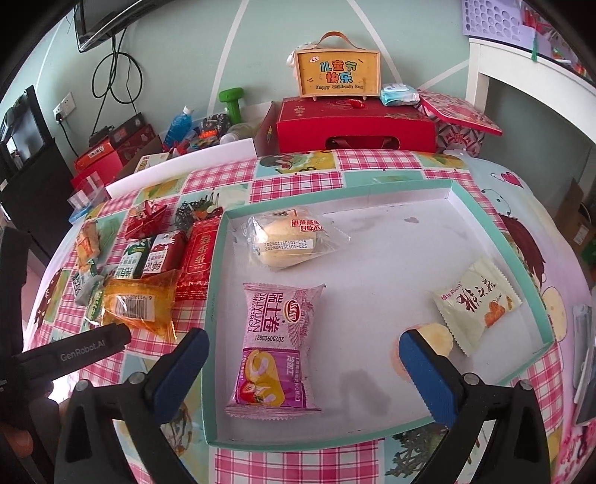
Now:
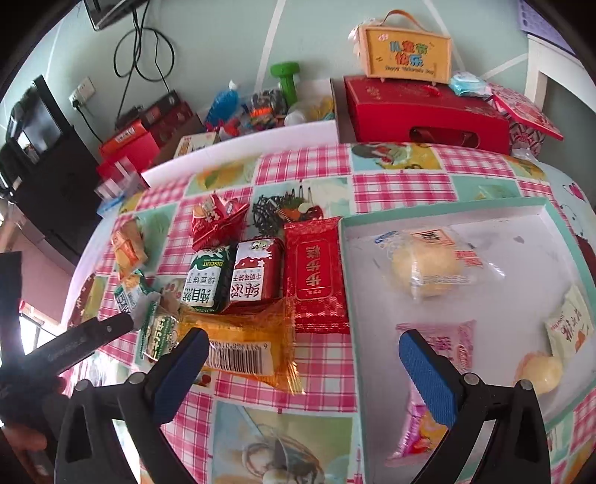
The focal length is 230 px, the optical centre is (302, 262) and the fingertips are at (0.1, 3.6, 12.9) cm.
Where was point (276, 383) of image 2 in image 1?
[159, 332]
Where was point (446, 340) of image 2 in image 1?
[279, 295]
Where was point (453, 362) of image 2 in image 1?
[281, 313]
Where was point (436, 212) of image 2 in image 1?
[312, 201]
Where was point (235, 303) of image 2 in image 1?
[144, 275]
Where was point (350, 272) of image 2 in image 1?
[219, 248]
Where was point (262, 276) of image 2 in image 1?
[164, 256]
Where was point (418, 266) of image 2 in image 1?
[264, 236]
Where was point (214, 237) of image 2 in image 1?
[140, 231]
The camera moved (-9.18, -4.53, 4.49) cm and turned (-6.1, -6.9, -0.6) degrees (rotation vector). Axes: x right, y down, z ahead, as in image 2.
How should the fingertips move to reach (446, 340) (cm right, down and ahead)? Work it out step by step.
Same point in image 1: (279, 295)
Lens distortion: too large to triangulate
Depth ≈ 12.3 cm
Right of the camera ≈ 9.5 cm
Down from the camera ≈ 5.1 cm
From the fingertips = (right, down, depth) - fingertips = (9.5, 5.1, 12.3) - (0.1, 3.6, 12.9) = (9.4, 1.5, -0.6) cm
If I closed now, would that point be between the fingertips? no
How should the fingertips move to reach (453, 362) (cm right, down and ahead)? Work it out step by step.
Same point in image 1: (281, 313)
Lens distortion: too large to triangulate
Depth ≈ 11.2 cm
Right of the camera ≈ 9.6 cm
Down from the camera ≈ 6.4 cm
From the fingertips = (right, down, depth) - fingertips = (9.6, 6.4, 11.2) - (0.1, 3.6, 12.9) = (9.5, 2.8, -1.7) cm
If I closed now, would that point be between the fingertips? no
